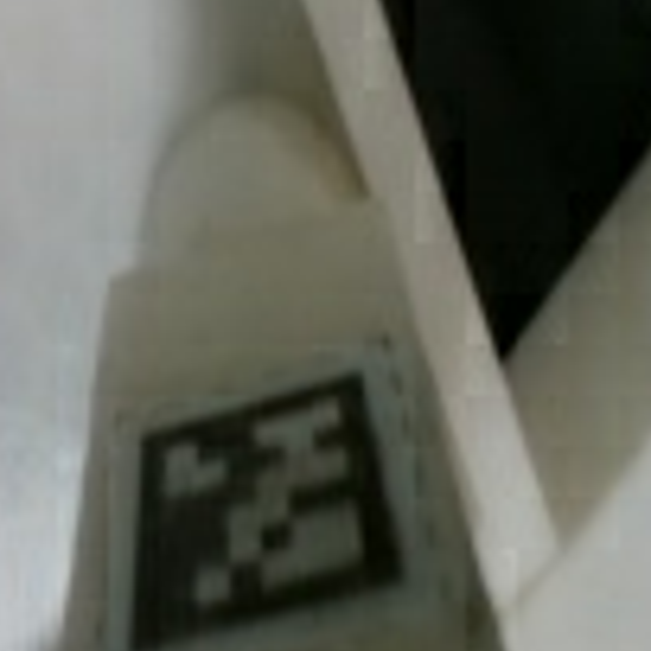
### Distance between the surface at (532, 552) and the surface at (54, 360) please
6.6 centimetres

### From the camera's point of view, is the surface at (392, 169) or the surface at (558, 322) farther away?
the surface at (558, 322)

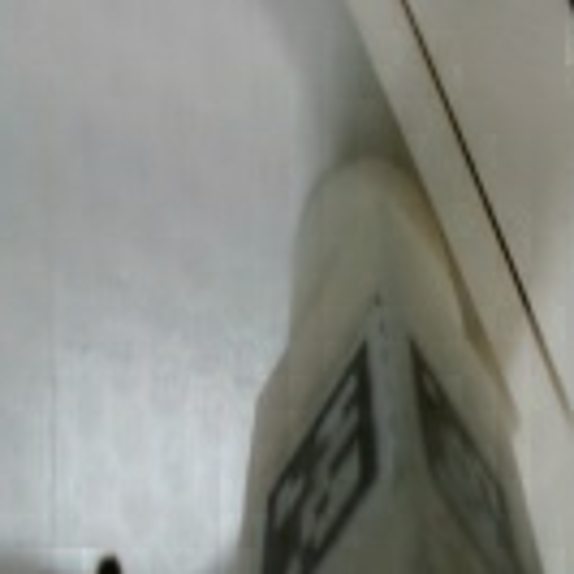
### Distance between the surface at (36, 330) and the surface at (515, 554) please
10.6 centimetres

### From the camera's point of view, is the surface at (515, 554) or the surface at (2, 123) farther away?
the surface at (2, 123)

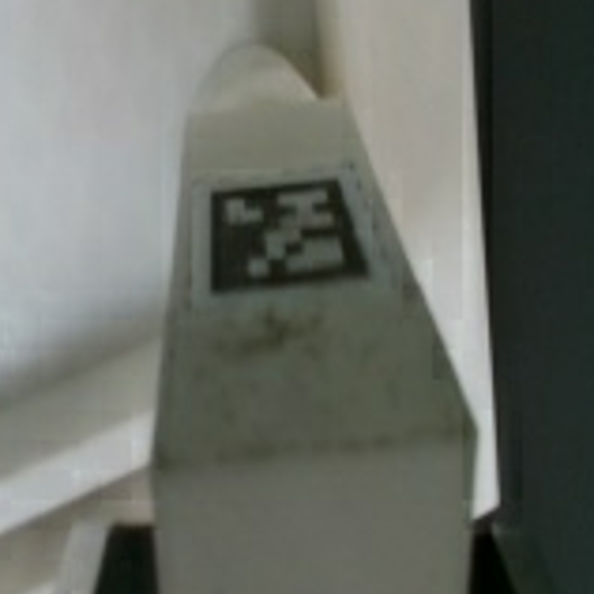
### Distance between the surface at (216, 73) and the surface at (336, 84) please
3.0 centimetres

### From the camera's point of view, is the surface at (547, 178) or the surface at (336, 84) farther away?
the surface at (547, 178)

